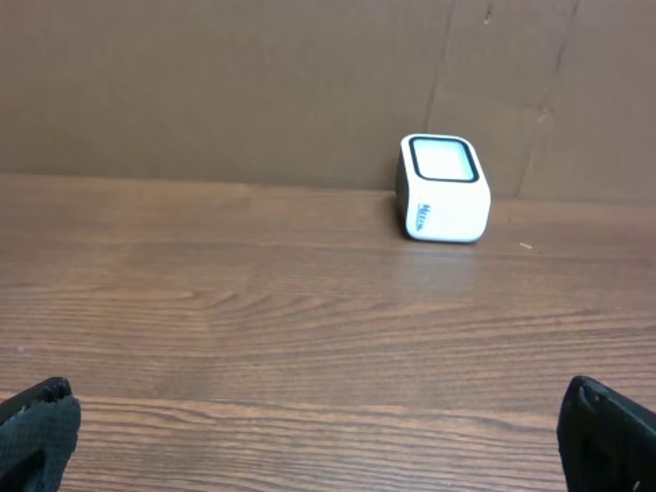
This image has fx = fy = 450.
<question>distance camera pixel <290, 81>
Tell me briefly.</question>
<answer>Pixel <290, 81> sits about 569 mm away.</answer>
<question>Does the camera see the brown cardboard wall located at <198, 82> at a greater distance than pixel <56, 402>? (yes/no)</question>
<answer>Yes.</answer>
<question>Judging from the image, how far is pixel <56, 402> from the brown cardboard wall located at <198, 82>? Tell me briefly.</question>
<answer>About 557 mm apart.</answer>
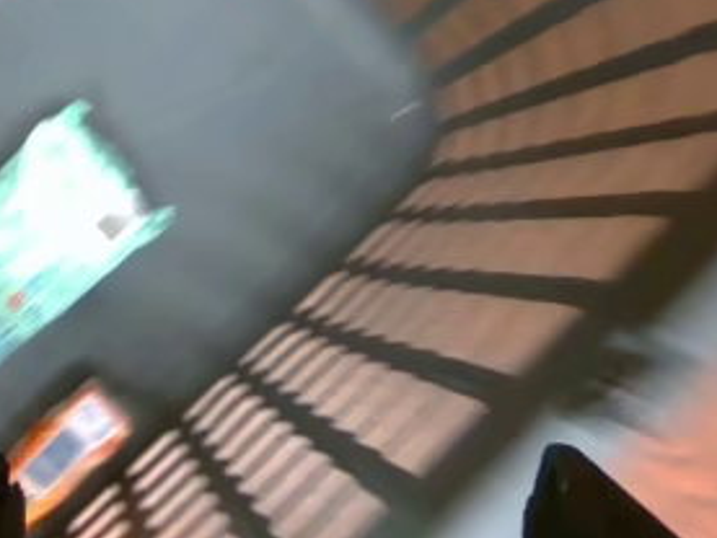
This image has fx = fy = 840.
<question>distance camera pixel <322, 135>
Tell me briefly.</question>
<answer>Pixel <322, 135> sits about 436 mm away.</answer>
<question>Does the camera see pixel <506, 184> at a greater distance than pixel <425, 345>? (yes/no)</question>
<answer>Yes.</answer>
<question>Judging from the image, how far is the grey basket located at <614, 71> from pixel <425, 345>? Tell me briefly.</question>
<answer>About 127 mm apart.</answer>
